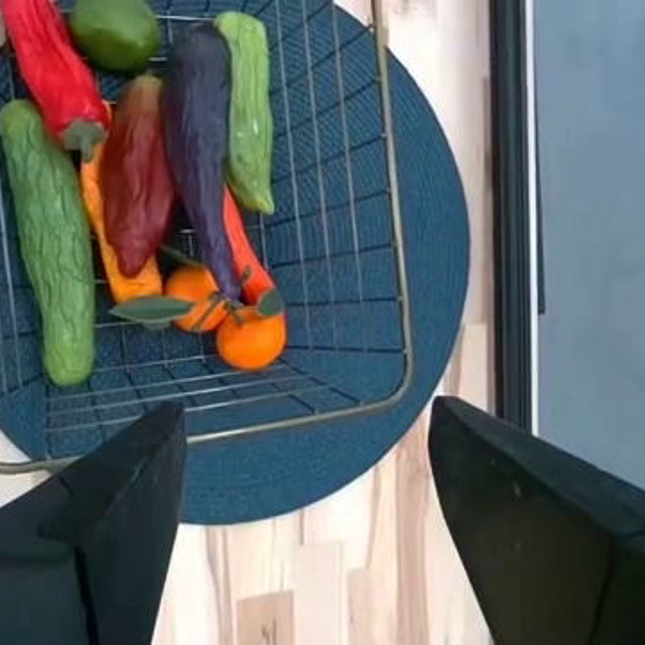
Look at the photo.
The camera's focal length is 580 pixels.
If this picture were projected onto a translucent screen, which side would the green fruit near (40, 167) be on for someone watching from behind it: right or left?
right
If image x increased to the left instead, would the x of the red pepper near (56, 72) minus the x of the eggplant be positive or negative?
positive
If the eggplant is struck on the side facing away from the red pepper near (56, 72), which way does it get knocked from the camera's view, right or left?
left
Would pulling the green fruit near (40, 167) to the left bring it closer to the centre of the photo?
no
